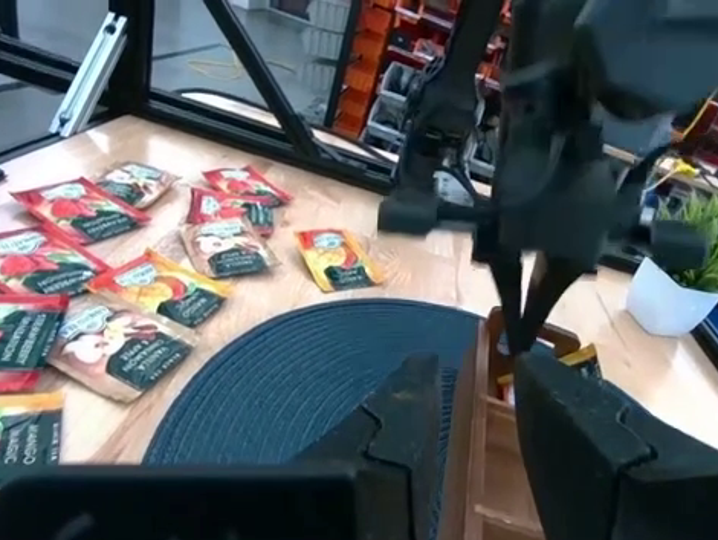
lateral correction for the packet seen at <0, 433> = 22 cm left
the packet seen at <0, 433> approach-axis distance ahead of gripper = 10 cm
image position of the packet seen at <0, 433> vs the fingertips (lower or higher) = lower
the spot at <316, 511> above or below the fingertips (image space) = below
